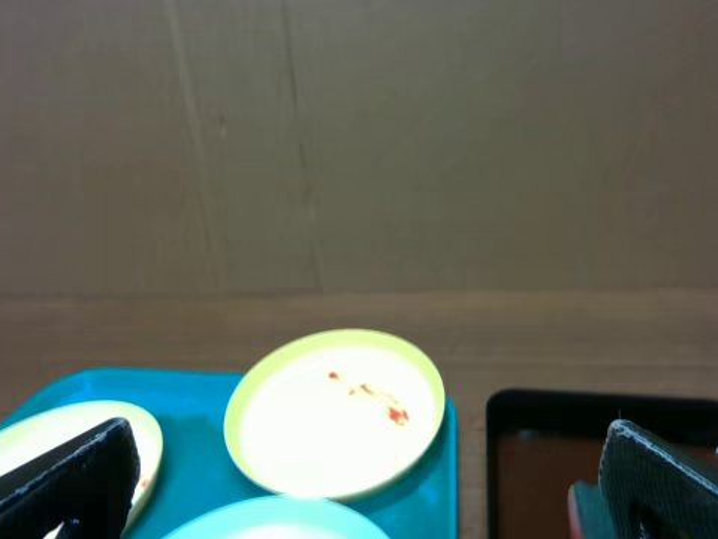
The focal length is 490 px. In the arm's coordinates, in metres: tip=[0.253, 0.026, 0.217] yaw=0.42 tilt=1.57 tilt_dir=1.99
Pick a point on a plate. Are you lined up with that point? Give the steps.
Plate: pixel (335, 404)
Going straight down, the gripper lands: below the image
Offset right in the image ≈ -0.051 m
Offset up in the image ≈ 0.277 m
Image right, in the arm's axes = (cos(yaw), sin(yaw)) = (cos(0.42), sin(0.42)) = (0.913, 0.408)
Image up, in the arm's axes = (-sin(yaw), cos(yaw)) = (-0.408, 0.913)
Move = offset right · image right + offset up · image up = -0.051 · (0.913, 0.408) + 0.277 · (-0.408, 0.913) = (-0.160, 0.232) m
Goal = tip + move = (0.253, 0.026) + (-0.160, 0.232) = (0.093, 0.258) m
Distance to move = √((-0.160)² + 0.232²) = 0.282 m
Lined up (within 0.02 m)? 0.282 ≥ 0.02, so no
